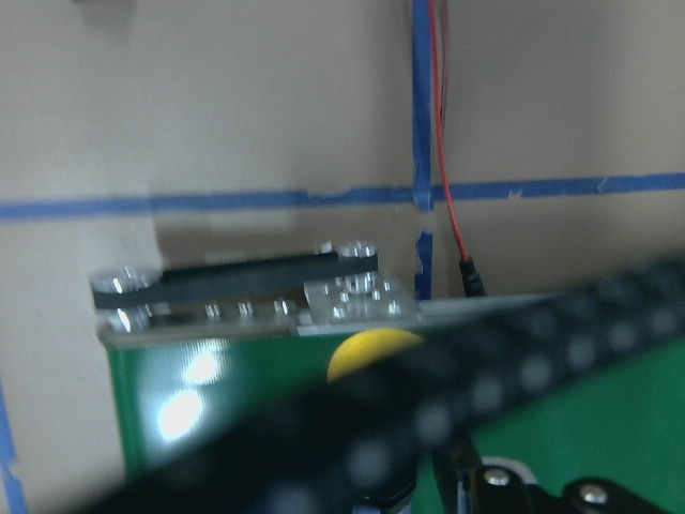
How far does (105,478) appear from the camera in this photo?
0.295m

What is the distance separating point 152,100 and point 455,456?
21.4 centimetres

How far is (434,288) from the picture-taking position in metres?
0.288

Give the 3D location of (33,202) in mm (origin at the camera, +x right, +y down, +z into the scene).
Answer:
(-158, -28, 250)

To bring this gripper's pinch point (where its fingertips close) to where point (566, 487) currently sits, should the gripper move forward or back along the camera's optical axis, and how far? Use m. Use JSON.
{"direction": "back", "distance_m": 0.055}

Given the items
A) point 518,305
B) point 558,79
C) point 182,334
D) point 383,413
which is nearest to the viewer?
point 383,413

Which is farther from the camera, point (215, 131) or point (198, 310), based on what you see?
point (215, 131)

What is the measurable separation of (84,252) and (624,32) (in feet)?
1.016

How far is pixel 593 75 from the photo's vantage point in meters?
0.269

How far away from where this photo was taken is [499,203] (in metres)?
0.280

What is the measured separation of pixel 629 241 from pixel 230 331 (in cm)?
23.8

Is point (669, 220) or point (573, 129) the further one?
point (669, 220)

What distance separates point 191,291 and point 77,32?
0.455 feet

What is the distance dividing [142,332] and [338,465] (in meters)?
0.108

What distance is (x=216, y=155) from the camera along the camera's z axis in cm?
25.5

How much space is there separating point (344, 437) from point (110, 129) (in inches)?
7.59

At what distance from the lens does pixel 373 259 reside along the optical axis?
23.8 cm

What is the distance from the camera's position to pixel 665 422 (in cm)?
23.9

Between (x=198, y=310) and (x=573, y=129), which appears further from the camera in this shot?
(x=573, y=129)

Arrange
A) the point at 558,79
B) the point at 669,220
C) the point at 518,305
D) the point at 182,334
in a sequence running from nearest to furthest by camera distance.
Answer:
the point at 182,334
the point at 518,305
the point at 558,79
the point at 669,220

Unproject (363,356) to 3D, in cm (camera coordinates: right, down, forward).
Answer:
(0.7, 4.0, 20.3)

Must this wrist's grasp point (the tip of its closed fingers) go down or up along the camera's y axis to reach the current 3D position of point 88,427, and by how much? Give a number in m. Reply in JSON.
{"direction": "down", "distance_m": 0.040}

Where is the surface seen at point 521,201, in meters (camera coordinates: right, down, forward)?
(0.100, -0.032, 0.281)

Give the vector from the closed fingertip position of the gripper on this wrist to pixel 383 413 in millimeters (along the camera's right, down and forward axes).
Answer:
(-1, -9, -6)

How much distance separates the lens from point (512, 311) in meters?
0.205

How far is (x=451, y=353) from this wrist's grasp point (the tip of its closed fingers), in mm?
42

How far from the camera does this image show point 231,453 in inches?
5.80
